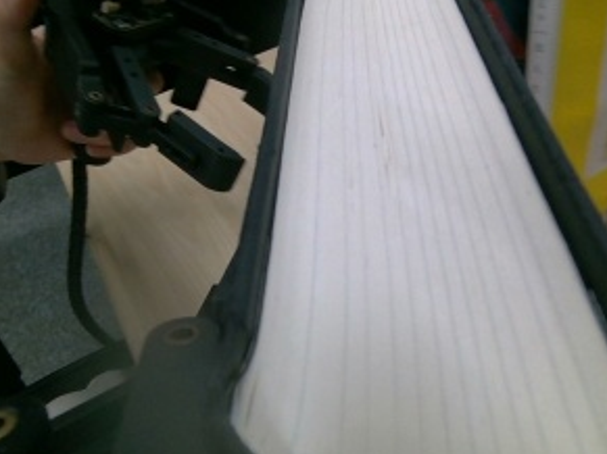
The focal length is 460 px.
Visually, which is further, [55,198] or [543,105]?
[55,198]

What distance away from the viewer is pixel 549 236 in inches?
3.11

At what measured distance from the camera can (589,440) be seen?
0.057 metres

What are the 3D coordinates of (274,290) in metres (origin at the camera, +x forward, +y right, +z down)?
(0.078, -0.005, 0.011)

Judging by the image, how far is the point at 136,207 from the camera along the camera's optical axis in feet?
1.302

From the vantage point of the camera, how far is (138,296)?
1.063ft

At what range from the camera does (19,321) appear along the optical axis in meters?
1.251

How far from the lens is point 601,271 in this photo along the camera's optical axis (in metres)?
0.071

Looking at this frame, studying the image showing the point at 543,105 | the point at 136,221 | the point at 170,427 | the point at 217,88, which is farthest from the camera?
the point at 217,88

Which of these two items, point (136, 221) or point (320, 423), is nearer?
point (320, 423)

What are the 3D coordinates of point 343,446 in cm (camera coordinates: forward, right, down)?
(6.1, 0.5, 3.0)

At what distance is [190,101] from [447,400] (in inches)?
10.18

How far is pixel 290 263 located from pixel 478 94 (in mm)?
76

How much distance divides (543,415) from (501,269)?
25mm

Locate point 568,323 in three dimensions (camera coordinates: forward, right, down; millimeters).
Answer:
(68, 41, 15)

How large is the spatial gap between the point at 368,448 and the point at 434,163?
6.0 cm

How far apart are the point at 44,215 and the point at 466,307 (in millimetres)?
1721

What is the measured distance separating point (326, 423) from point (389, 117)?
0.079 metres

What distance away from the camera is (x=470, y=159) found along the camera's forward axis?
0.313 feet

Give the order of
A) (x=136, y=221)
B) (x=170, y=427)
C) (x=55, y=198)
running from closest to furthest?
(x=170, y=427)
(x=136, y=221)
(x=55, y=198)

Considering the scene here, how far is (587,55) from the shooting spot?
0.219 m

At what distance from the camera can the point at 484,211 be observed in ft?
0.280

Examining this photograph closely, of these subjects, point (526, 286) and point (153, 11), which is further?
point (153, 11)
